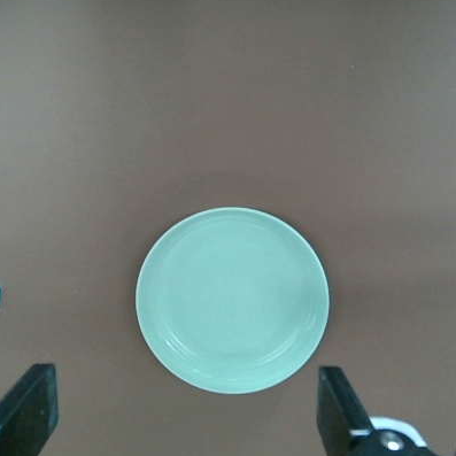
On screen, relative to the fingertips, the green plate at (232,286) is higher.
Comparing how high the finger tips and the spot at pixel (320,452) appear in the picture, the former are higher.
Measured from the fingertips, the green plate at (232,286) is 313 mm away.
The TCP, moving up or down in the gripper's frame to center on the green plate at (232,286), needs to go 53 mm down.
